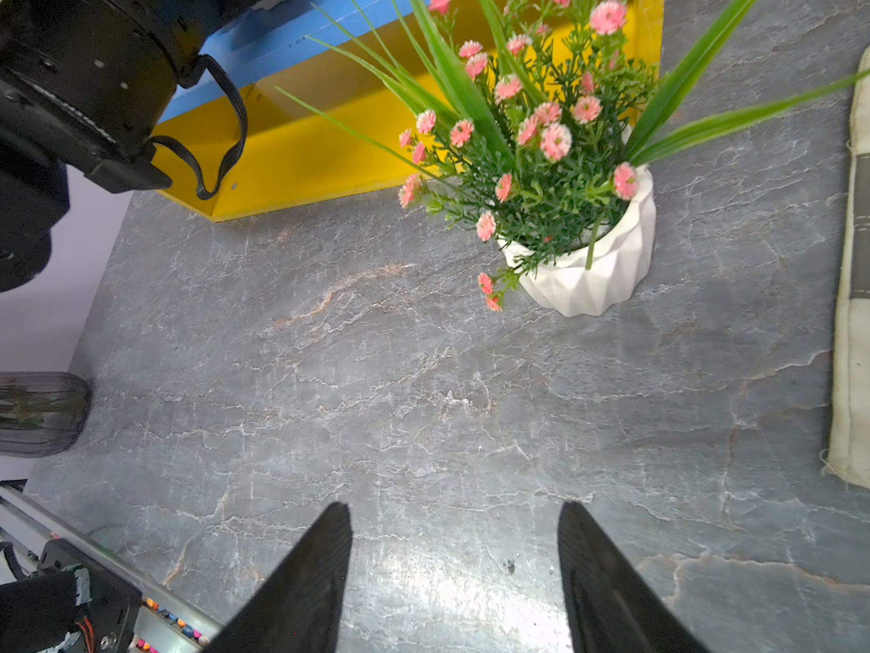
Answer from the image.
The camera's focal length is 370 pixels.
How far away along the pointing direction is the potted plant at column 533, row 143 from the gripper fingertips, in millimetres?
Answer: The axial distance from the jaws to the potted plant at column 533, row 143 is 79 millimetres.
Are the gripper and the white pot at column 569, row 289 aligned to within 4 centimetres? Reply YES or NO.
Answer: NO
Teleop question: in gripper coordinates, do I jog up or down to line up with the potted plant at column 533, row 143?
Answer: In the tool frame, the vertical direction toward the potted plant at column 533, row 143 is up.
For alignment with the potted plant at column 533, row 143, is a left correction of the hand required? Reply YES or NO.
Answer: NO
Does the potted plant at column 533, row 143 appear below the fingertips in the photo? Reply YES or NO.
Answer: NO.
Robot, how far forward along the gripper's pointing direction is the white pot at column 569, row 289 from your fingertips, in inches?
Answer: Only counting the approach direction, the white pot at column 569, row 289 is forward of the fingertip plane by 5.0 inches.
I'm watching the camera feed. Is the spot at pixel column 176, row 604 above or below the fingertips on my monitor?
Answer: In the image, the spot at pixel column 176, row 604 is below the fingertips.
